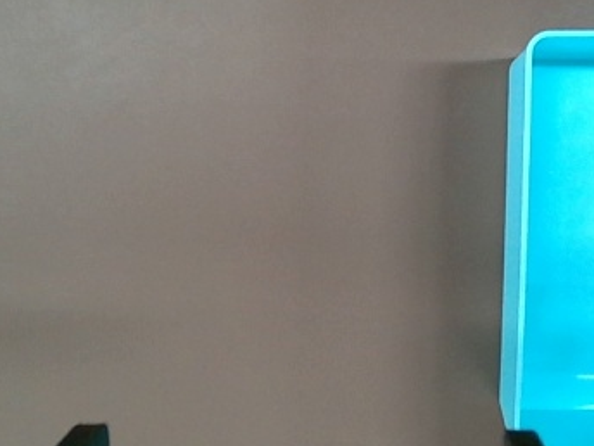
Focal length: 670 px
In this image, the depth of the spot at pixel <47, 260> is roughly 0.595 meters.
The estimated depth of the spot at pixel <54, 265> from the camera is 0.595 meters.
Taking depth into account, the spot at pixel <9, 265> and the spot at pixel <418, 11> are 0.408 meters apart.
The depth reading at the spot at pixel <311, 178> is 0.558 meters.
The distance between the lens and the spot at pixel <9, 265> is 0.599 meters.
